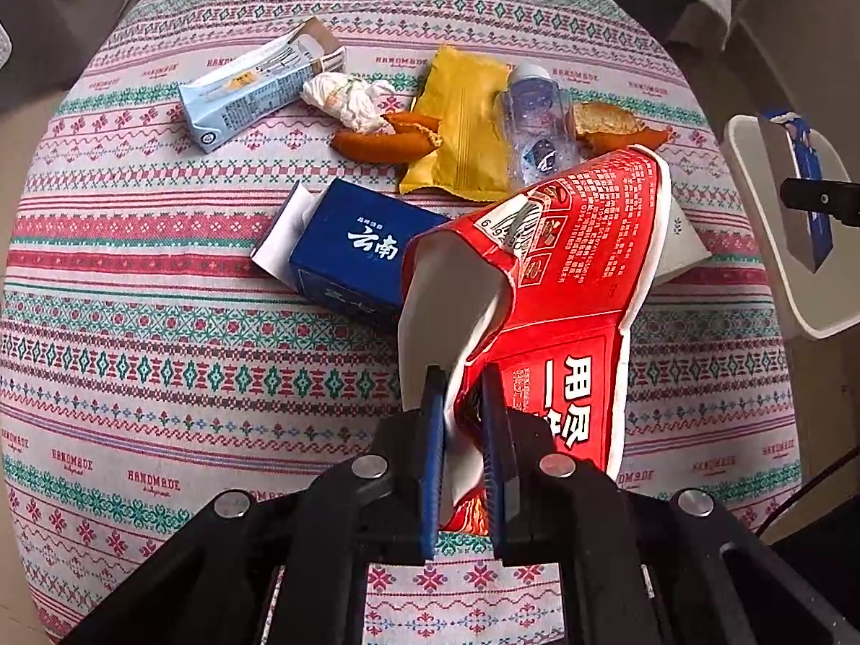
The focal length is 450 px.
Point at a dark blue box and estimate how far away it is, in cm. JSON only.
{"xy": [349, 252], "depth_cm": 22.3}
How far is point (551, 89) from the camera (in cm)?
28.3
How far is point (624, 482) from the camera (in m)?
0.240
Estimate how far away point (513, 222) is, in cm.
12.2
